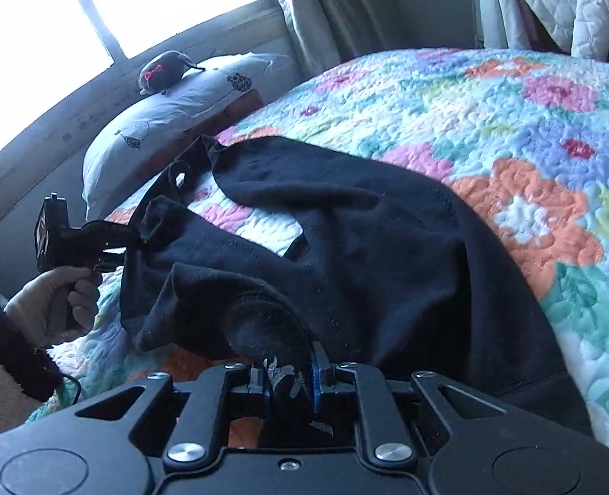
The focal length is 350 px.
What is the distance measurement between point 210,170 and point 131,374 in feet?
1.502

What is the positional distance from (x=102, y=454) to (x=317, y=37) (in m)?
1.344

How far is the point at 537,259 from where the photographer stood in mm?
241

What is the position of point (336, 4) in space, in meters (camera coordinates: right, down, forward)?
(0.131, -0.914, 1.082)

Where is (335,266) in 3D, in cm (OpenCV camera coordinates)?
(2.6, 1.5, 29.3)

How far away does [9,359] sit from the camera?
269 mm

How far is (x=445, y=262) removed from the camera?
0.249 metres

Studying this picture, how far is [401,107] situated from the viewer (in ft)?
1.904

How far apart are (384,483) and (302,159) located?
0.516 m

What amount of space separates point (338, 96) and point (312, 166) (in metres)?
0.334

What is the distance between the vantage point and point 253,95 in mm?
979

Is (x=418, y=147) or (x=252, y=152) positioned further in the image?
(x=252, y=152)

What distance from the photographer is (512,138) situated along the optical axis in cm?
37.2

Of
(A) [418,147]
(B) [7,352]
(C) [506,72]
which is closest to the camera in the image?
(B) [7,352]

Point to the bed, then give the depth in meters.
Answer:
(528, 125), 0.380 meters

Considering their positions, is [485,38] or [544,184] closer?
[544,184]

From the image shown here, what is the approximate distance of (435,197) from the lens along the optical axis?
30.2 centimetres

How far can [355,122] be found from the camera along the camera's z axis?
22.94 inches
